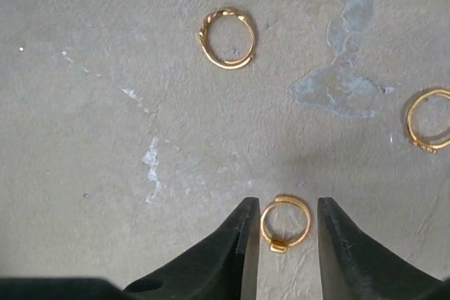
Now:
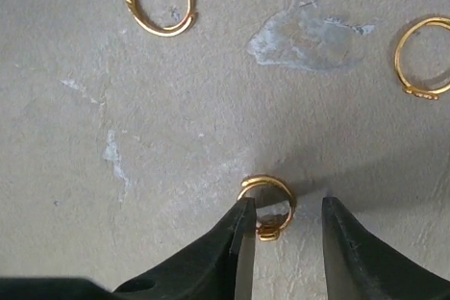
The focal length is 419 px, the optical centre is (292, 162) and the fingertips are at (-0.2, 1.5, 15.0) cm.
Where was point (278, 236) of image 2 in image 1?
[286, 251]
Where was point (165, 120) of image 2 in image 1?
[206, 137]
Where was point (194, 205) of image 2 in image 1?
[214, 213]
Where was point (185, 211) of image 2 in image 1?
[204, 217]
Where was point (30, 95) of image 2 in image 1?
[89, 97]
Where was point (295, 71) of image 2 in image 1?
[326, 113]
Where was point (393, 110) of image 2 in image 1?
[398, 156]
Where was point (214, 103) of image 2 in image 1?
[253, 128]
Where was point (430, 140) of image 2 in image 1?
[423, 185]
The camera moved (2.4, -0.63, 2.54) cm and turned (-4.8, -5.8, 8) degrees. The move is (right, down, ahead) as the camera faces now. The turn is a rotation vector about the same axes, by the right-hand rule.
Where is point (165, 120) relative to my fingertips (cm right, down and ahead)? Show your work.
Match in image 1: (206, 137)
Lens distortion: small
Without the rotation = (206, 137) rotated by (4.8, 5.8, -8) degrees = (244, 112)
Disparity in x = 244 − 165 = 79 px
Pixels from centre = 244 − 292 = -48 px
Depth = (focal length × move right − pixels from centre × move ahead) ÷ disparity = (419 × 2.4 − (-48) × 2.54) ÷ 79 = (1005.6 − (-121.92)) ÷ 79 = 1127.52 ÷ 79 = 14.3 cm
Right of the camera = (x − centre x) × depth ÷ focal length = (165 − 292) × 14.3 ÷ 419 = -4.3 cm
Down from the camera = (y − centre y) × depth ÷ focal length = (120 − 162) × 14.3 ÷ 419 = -1.4 cm
Offset = (right, down, depth) − fingertips = (-4.3, -1.4, 14.3) − (-0.2, 1.5, 15.0) = (-4.1, -2.9, -0.7) cm
Between the fingers? no
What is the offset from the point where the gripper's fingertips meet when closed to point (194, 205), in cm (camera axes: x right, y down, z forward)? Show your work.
Match in image 1: (214, 213)
Lens distortion: small
Without the rotation = (214, 213) rotated by (4.8, 5.8, -8) degrees = (263, 185)
Disparity in x = 263 − 194 = 69 px
Pixels from centre = 263 − 292 = -29 px
Depth = (focal length × move right − pixels from centre × move ahead) ÷ disparity = (419 × 2.4 − (-29) × 2.54) ÷ 69 = (1005.6 − (-73.66)) ÷ 69 = 1079.26 ÷ 69 = 15.6 cm
Right of the camera = (x − centre x) × depth ÷ focal length = (194 − 292) × 15.6 ÷ 419 = -3.6 cm
Down from the camera = (y − centre y) × depth ÷ focal length = (205 − 162) × 15.6 ÷ 419 = 1.6 cm
Offset = (right, down, depth) − fingertips = (-3.6, 1.6, 15.6) − (-0.2, 1.5, 15.0) = (-3.4, 0.1, 0.6) cm
Between the fingers? maybe
